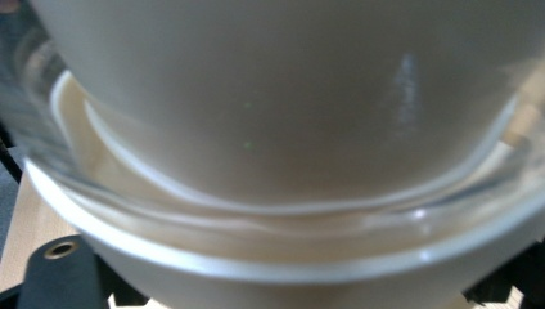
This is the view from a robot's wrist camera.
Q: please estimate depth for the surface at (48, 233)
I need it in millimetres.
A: around 248 mm
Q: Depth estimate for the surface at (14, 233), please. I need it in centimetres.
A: around 24.8 cm
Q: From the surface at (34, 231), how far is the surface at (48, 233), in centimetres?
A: around 1.5 cm
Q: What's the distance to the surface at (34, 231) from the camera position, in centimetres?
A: around 25.0 cm
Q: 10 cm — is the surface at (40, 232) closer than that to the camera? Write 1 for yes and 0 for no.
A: 0
